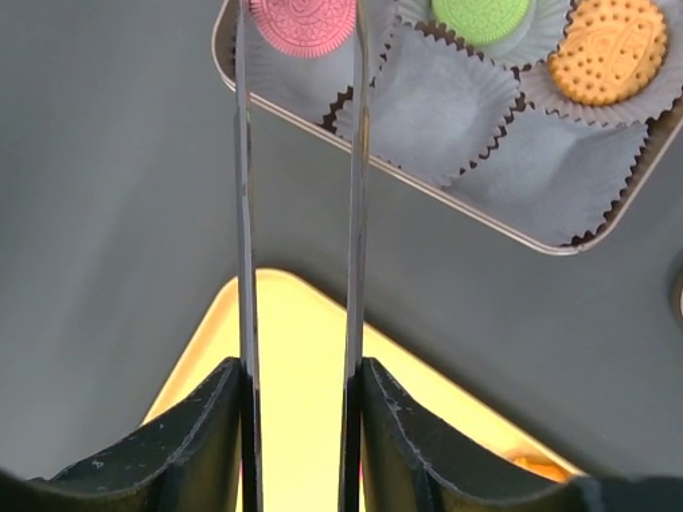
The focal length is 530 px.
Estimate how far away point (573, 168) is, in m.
0.244
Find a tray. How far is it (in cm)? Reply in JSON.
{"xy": [303, 325], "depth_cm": 29.3}
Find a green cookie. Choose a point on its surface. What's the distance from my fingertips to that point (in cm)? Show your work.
Where the fingertips would meet: at (302, 369), depth ≈ 14.9 cm
Green cookie: at (481, 4), depth ≈ 23.0 cm
Forward = object depth - fingertip depth = 23.0 - 14.9 = 8.1 cm
Right of the fingertips ≈ 7.7 cm
Down from the fingertips ≈ -15.0 cm
Total distance = √(forward² + right² + down²) = √(8.1² + 7.7² + (-15.0)²) = 18.7 cm
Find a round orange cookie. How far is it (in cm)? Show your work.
Location: (609, 54)
Edges: (569, 26), (656, 72)
Size in the image = √((656 - 569)² + (72 - 26)²) = 98 px
Physical size ≈ 4.2 cm
Depth = focal length · physical size / size in the image = 530 · 4.2 / 98 = 22.7 cm
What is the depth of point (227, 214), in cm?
29.5
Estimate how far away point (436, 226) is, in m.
0.271
